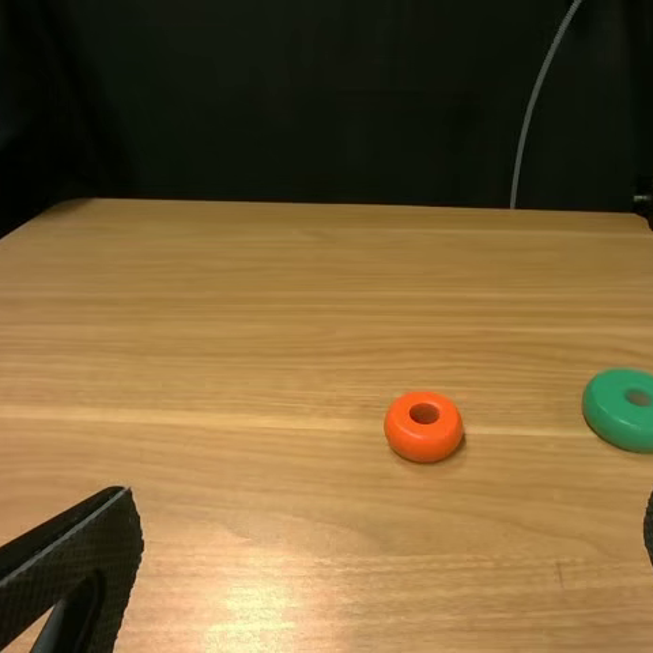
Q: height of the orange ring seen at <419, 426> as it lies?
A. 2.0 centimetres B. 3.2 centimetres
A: A
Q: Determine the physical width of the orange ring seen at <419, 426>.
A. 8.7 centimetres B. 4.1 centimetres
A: B
